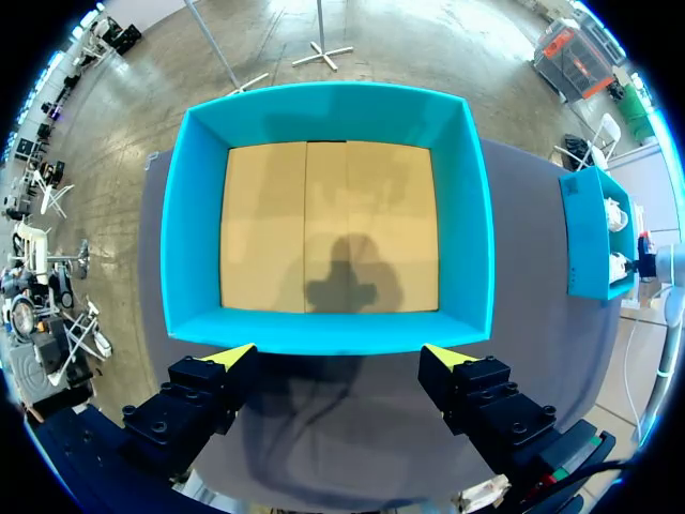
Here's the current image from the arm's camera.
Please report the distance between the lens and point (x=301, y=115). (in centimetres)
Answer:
26.4 centimetres
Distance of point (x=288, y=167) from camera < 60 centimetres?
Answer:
yes
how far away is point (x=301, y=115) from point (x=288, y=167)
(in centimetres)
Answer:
9.4 centimetres
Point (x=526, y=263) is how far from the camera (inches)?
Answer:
13.6 inches
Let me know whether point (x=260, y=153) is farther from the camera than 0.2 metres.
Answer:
yes
